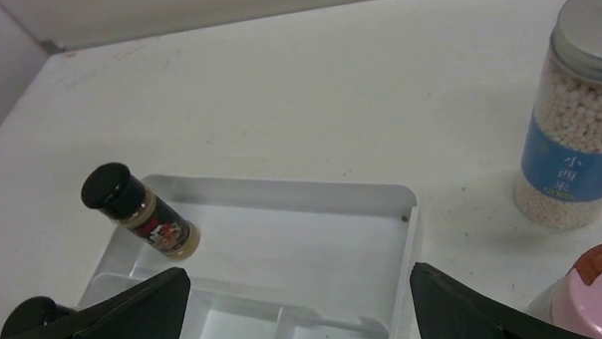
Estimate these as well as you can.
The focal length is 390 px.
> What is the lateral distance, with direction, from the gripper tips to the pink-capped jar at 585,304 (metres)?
0.115 metres to the right, approximately.
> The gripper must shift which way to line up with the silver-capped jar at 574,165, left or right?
Looks like right.
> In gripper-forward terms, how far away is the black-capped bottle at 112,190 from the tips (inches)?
4.7 inches.
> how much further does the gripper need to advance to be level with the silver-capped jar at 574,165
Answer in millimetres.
81 millimetres from the fingertips.
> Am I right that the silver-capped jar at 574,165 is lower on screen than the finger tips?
No.
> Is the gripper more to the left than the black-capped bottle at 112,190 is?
No
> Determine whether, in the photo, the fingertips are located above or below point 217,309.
In the photo, the fingertips are above point 217,309.
